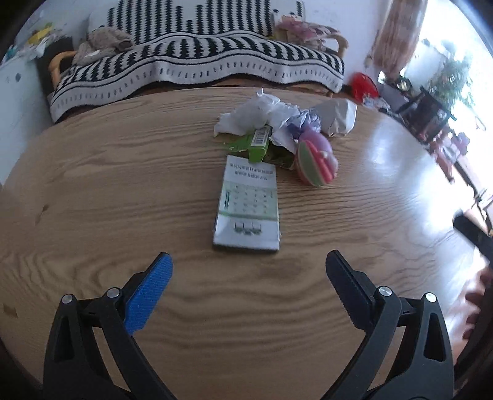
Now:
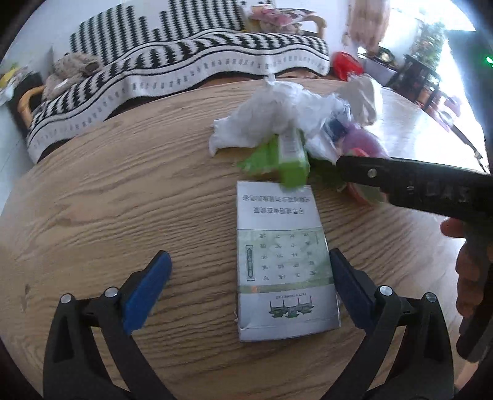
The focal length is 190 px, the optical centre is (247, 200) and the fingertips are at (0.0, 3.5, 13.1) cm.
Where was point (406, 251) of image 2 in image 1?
[339, 224]
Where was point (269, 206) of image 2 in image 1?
[244, 172]
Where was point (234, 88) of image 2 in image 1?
[243, 92]
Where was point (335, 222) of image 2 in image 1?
[284, 189]
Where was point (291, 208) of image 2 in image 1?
[258, 175]
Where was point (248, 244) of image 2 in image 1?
[228, 189]
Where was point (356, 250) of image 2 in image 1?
[294, 209]
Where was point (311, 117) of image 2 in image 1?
[278, 120]
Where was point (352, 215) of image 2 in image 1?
[297, 188]
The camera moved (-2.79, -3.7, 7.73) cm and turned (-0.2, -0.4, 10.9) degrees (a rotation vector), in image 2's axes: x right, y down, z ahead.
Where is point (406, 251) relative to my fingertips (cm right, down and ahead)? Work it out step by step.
Match in image 1: (339, 224)
Lens distortion: too large to triangulate
Depth ~ 11.4 cm
Right of the camera ~ 13.5 cm
Down from the camera ~ 4.4 cm
Offset = (right, down, depth) - fingertips = (13.5, 4.4, 11.4) - (0.0, 3.5, 13.1) = (13.5, 0.9, -1.7) cm
Would closing now pinch that exact spot? no
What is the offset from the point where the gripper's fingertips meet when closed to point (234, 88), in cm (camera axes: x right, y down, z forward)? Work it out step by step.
Match in image 1: (243, 92)
Lens distortion: too large to triangulate
Depth ~ 27.6 cm
Right of the camera ~ -2.2 cm
Down from the camera ~ -18.6 cm
Offset = (right, down, depth) - fingertips = (-2.2, -18.6, 27.6) - (0.0, 3.5, 13.1) = (-2.2, -22.1, 14.5) cm
Would closing now pinch that exact spot? no
